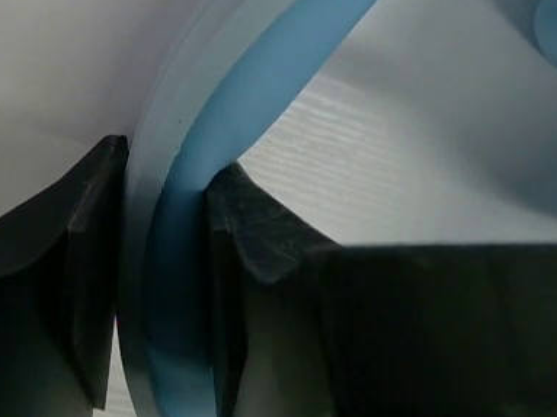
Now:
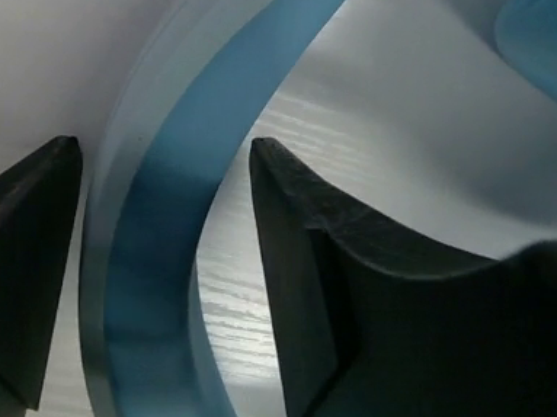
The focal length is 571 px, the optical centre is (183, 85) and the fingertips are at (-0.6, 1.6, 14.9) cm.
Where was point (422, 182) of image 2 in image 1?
[453, 174]
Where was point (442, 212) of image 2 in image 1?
[472, 206]
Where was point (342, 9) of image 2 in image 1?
out of view
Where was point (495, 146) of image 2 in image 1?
[525, 139]
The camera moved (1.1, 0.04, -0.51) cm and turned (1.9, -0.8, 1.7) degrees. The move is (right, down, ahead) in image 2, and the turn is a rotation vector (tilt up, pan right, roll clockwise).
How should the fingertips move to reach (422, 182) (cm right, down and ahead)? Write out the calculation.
In image 1: (453, 174)
Lens distortion: small
Without the rotation = (453, 174) rotated by (-1.9, 0.8, -1.7) degrees = (467, 186)
Shift in x = 467 - 422 = 45 px
Pixels from centre = 467 - 183 = 284 px
Depth = (focal length * move right - pixels from centre * move ahead) / shift = (571 * 1.1 - 284 * (-0.51)) / 45 = (628.1 - (-144.84)) / 45 = 772.94 / 45 = 17.2 cm
Right of the camera = (x - centre x) * depth / focal length = (422 - 183) * 17.2 / 571 = 7.2 cm
Down from the camera = (y - centre y) * depth / focal length = (182 - 85) * 17.2 / 571 = 2.9 cm
Offset = (right, down, depth) - fingertips = (7.2, 2.9, 17.2) - (-0.6, 1.6, 14.9) = (7.8, 1.3, 2.3) cm
Is that point where the fingertips would close? no
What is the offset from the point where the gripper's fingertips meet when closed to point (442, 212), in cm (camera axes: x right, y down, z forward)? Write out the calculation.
In image 1: (472, 206)
Lens distortion: small
Without the rotation = (472, 206) rotated by (-1.9, 0.8, -1.7) degrees = (488, 218)
Shift in x = 488 - 442 = 46 px
Pixels from centre = 488 - 183 = 305 px
Depth = (focal length * move right - pixels from centre * move ahead) / shift = (571 * 1.1 - 305 * (-0.51)) / 46 = (628.1 - (-155.55)) / 46 = 783.65 / 46 = 17.0 cm
Right of the camera = (x - centre x) * depth / focal length = (442 - 183) * 17.0 / 571 = 7.7 cm
Down from the camera = (y - centre y) * depth / focal length = (212 - 85) * 17.0 / 571 = 3.8 cm
Offset = (right, down, depth) - fingertips = (7.7, 3.8, 17.0) - (-0.6, 1.6, 14.9) = (8.3, 2.2, 2.1) cm
Is that point where the fingertips would close? no
